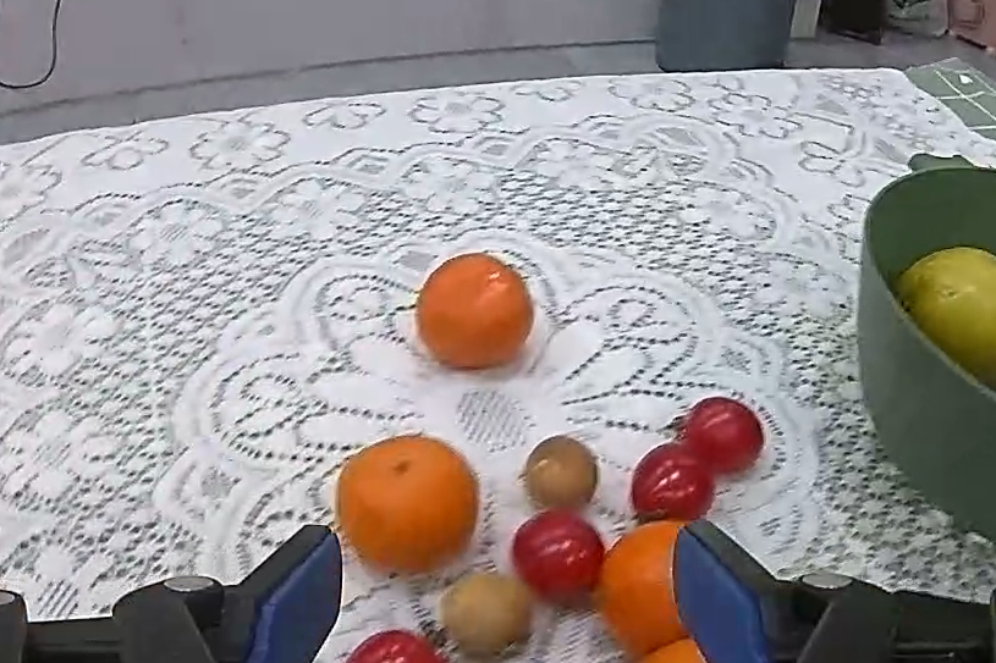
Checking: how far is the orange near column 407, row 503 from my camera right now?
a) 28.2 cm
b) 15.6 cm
a)
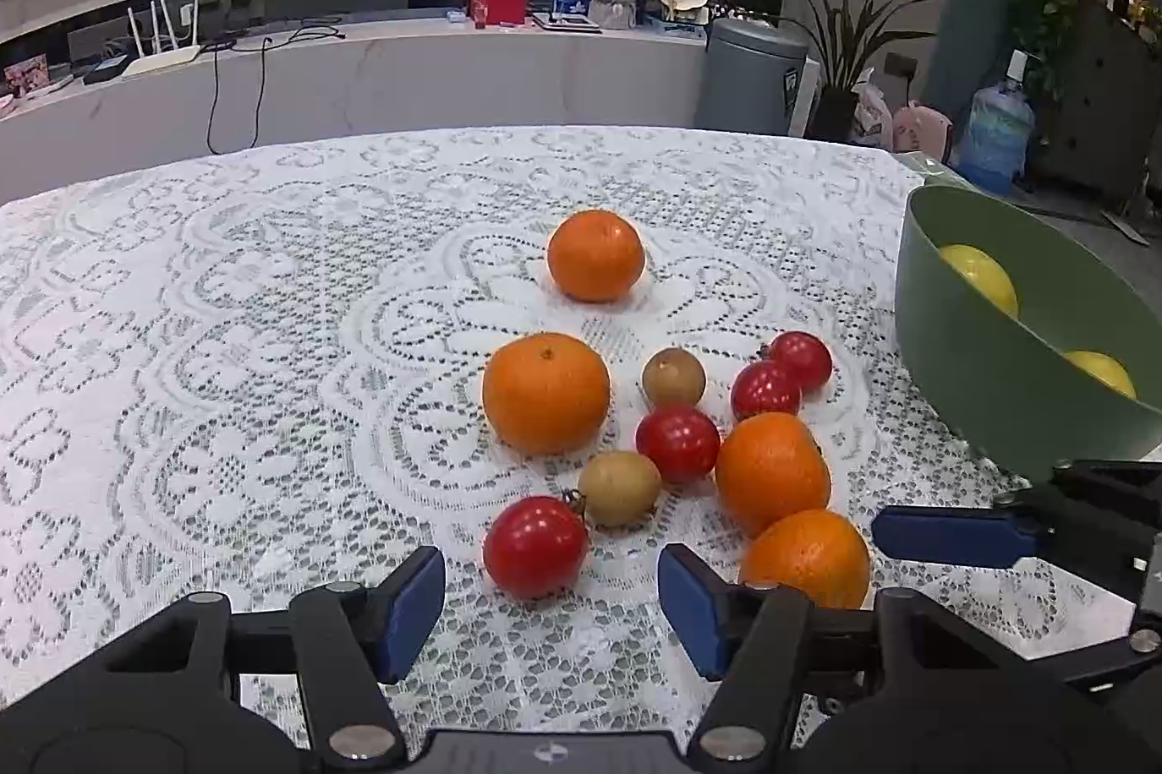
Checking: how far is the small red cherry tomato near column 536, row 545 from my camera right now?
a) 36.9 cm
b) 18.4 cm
b)
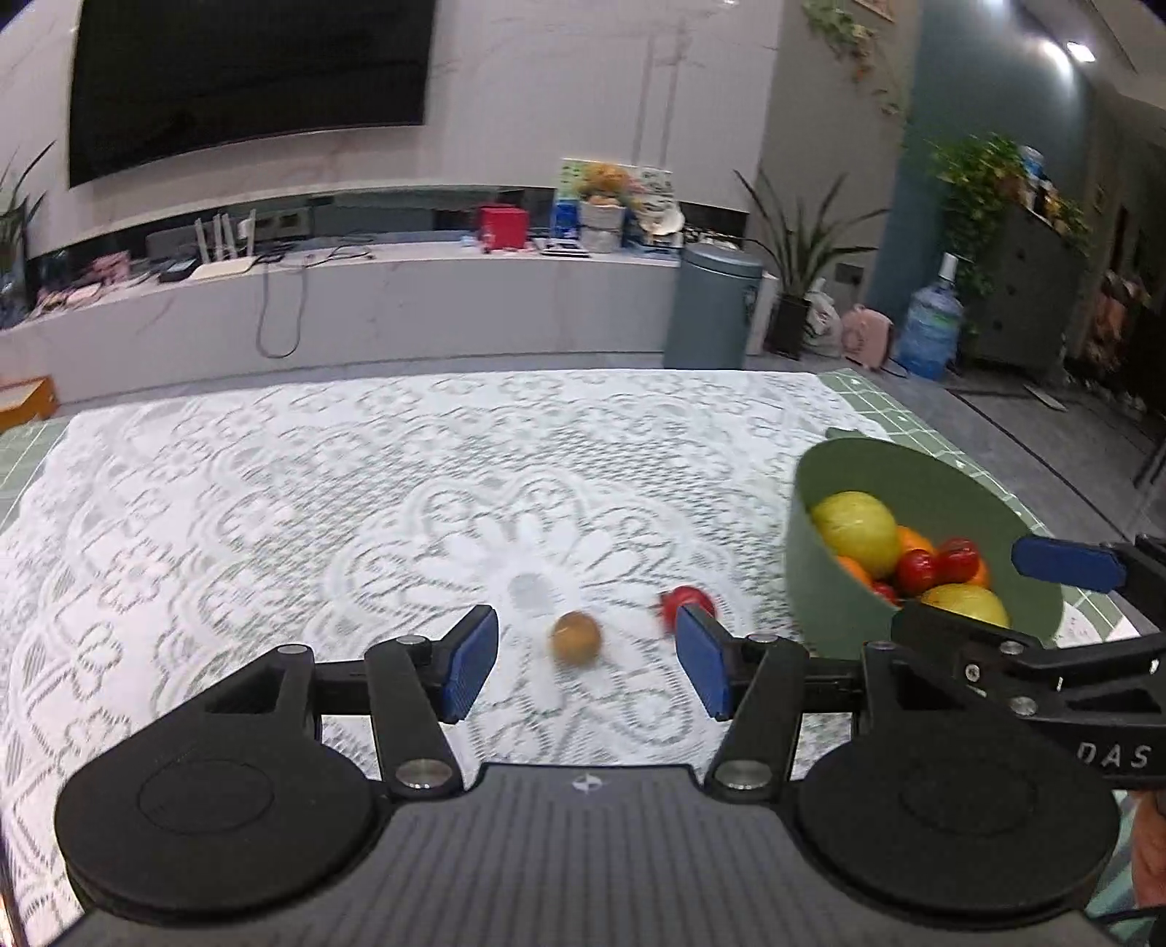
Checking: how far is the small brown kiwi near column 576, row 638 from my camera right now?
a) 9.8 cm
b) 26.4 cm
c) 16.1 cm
b)
